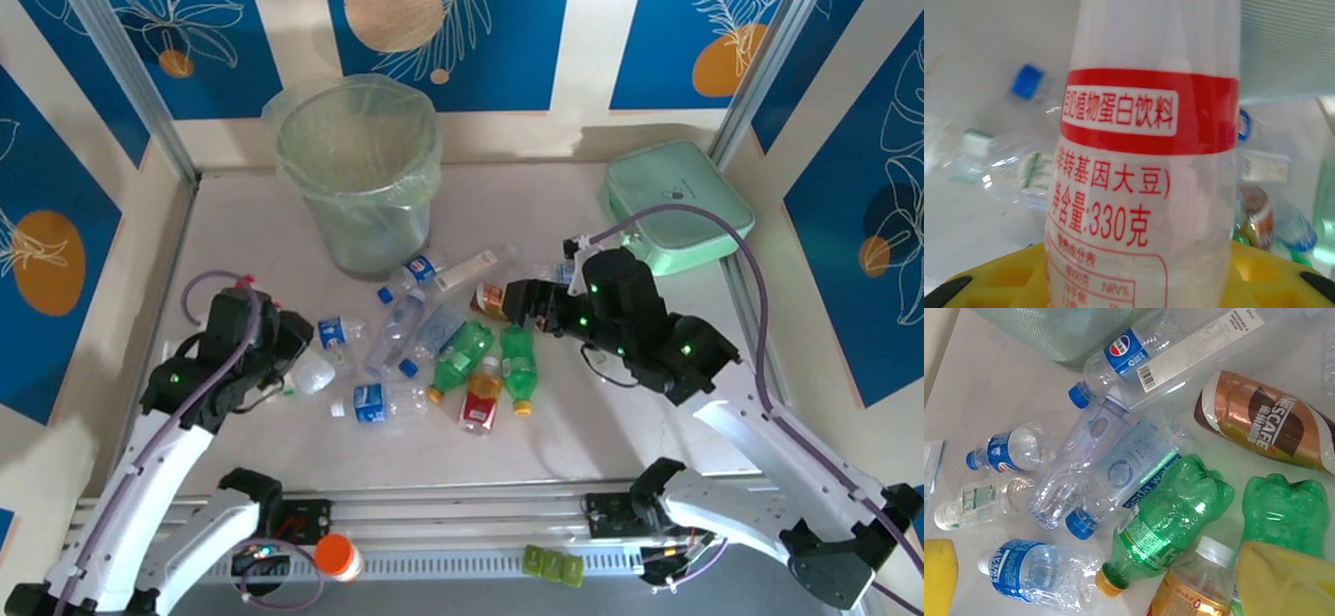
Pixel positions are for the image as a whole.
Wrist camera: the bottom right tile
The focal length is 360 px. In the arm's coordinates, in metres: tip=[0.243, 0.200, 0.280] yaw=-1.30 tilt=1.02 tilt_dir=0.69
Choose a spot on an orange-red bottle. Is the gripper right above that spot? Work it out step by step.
Orange-red bottle: at (1189, 599)
Spot straight below the gripper: (1268, 582)
Gap right in the image ≈ -0.051 m
Gap up in the image ≈ -0.013 m
Image right, in the arm's axes = (cos(yaw), sin(yaw)) = (cos(-1.30), sin(-1.30)) = (0.267, -0.964)
Image up, in the arm's axes = (-sin(yaw), cos(yaw)) = (0.964, 0.267)
Move = gap right × image right + gap up × image up = -0.051 × (0.267, -0.964) + (-0.013) × (0.964, 0.267) = (-0.026, 0.046) m
Goal = tip + move = (0.243, 0.200) + (-0.026, 0.046) = (0.217, 0.246) m
Distance to move = √((-0.026)² + 0.046²) = 0.053 m
Lined up (within 0.02 m)? 0.053 ≥ 0.02, so no
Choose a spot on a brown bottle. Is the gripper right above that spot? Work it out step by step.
Brown bottle: at (1280, 427)
Spot straight below the gripper: (1268, 582)
Gap right in the image ≈ 0.036 m
Gap up in the image ≈ 0.112 m
Image right, in the arm's axes = (cos(yaw), sin(yaw)) = (cos(-1.30), sin(-1.30)) = (0.267, -0.964)
Image up, in the arm's axes = (-sin(yaw), cos(yaw)) = (0.964, 0.267)
Move = gap right × image right + gap up × image up = 0.036 × (0.267, -0.964) + 0.112 × (0.964, 0.267) = (0.118, -0.005) m
Goal = tip + move = (0.243, 0.200) + (0.118, -0.005) = (0.361, 0.195) m
Distance to move = √(0.118² + (-0.005)²) = 0.118 m
Lined up (within 0.02 m)? 0.118 ≥ 0.02, so no
